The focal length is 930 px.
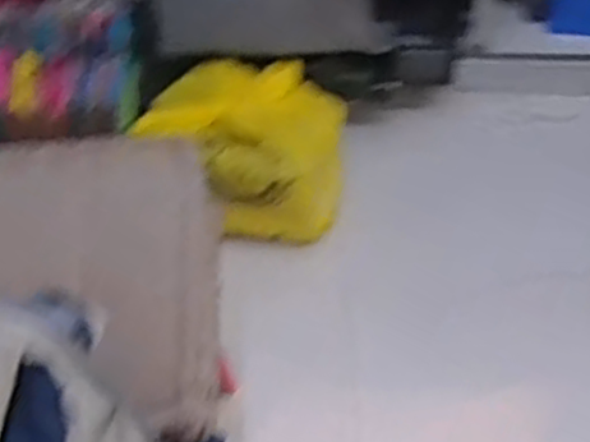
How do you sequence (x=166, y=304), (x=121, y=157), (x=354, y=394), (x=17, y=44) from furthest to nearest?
(x=354, y=394) → (x=17, y=44) → (x=121, y=157) → (x=166, y=304)

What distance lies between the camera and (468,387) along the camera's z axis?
5.189ft

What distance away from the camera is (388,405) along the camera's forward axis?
157.6cm

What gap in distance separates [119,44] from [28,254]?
51.0cm

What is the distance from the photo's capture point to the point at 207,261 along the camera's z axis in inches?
44.02

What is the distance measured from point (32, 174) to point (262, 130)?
49.8cm

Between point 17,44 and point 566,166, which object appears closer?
point 17,44

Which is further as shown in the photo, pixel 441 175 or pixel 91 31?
pixel 441 175

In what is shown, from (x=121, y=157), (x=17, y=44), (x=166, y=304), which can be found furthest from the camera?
(x=17, y=44)

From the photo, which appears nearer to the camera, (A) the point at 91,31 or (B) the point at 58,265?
(B) the point at 58,265

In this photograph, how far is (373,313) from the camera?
1.639 metres

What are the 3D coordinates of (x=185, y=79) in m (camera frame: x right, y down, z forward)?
(-0.179, -0.232, 1.534)

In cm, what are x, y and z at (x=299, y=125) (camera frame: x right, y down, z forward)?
(0.8, -16.0, 156.3)

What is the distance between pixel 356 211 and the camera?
167.5 cm

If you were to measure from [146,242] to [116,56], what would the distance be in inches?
18.26

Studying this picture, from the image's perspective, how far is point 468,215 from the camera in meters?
1.698

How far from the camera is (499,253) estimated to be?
1.675 metres

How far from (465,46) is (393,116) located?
0.622 feet

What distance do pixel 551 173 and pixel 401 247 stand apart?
321 mm

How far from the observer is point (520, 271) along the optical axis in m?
1.660

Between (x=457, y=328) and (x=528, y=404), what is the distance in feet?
0.575

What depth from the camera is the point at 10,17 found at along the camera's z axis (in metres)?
1.438

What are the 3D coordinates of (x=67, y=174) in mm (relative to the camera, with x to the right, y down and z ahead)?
(-271, -56, 1125)
